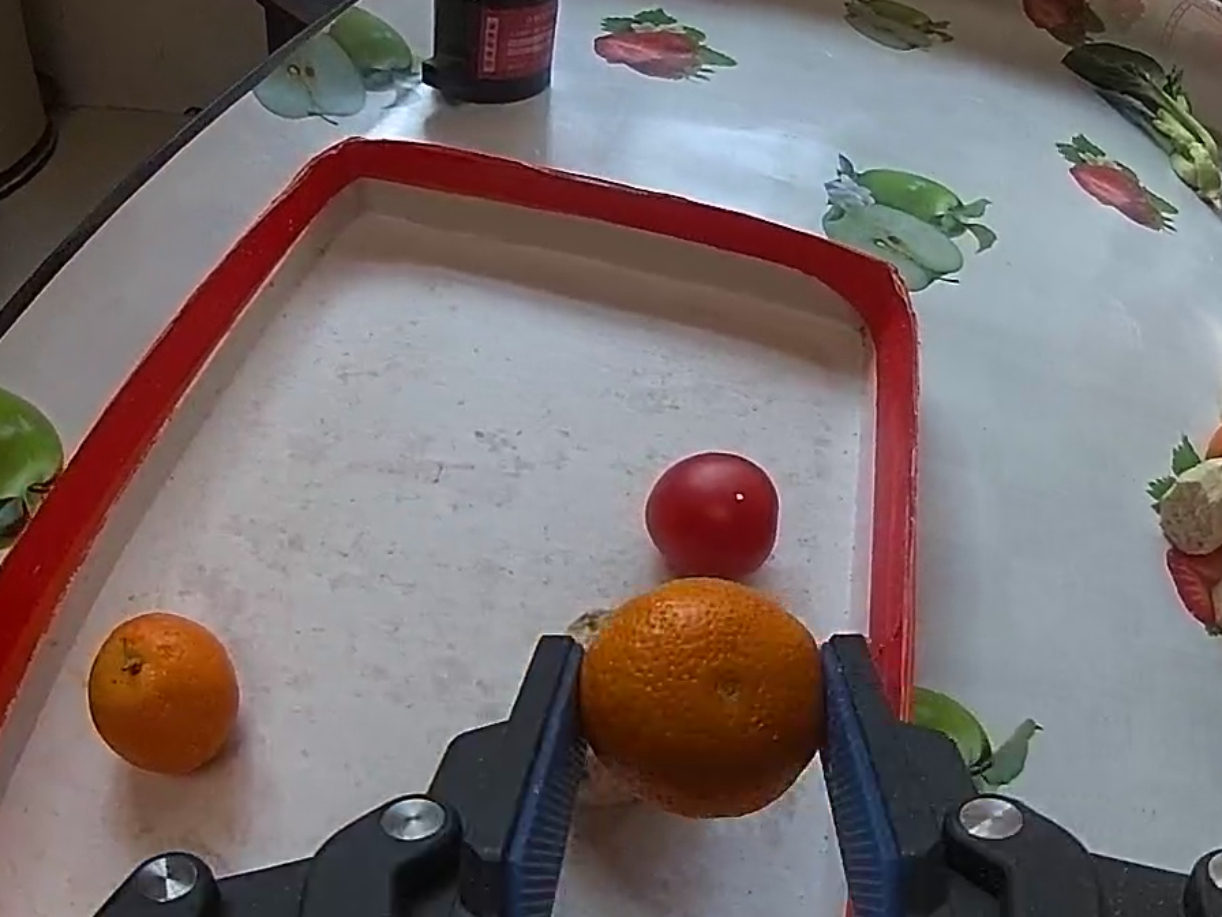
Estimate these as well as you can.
**Question:** In 'from the camera, the beige chunk located at (1206, 498) is on the ___ of the red tomato located at (713, 511)', which option is correct, left or right?
**Answer:** right

**Question:** In a depth map coloured red for near and blue for far, would the small orange located at (698, 682) be redder than the red tomato located at (713, 511)?
**Answer:** yes

**Question:** Suppose a depth-based mist overlay is applied to the picture. Which of the red tomato located at (713, 511) or the small orange located at (698, 682) would be hidden more by the mist?
**Answer:** the red tomato

**Question:** Consider two statements: the red tomato located at (713, 511) is to the right of the beige chunk located at (1206, 498), and the red tomato located at (713, 511) is to the left of the beige chunk located at (1206, 498). Which statement fails, the first claim or the second claim?
**Answer:** the first claim

